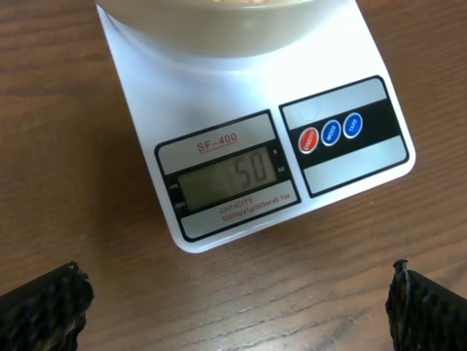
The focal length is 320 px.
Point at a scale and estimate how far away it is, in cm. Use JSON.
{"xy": [272, 130], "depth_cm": 17.5}
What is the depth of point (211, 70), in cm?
17.2
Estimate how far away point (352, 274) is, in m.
0.187
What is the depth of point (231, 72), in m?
0.173
